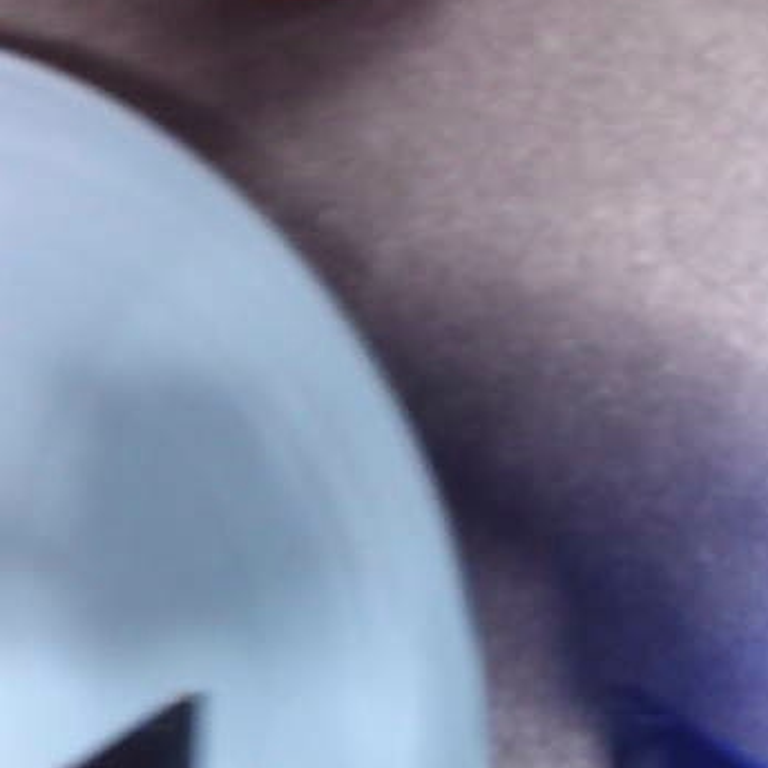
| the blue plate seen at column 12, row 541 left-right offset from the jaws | Left: 66 millimetres |
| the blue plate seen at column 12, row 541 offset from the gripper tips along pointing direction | 43 millimetres |
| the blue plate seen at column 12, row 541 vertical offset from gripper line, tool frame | Up: 9 millimetres |
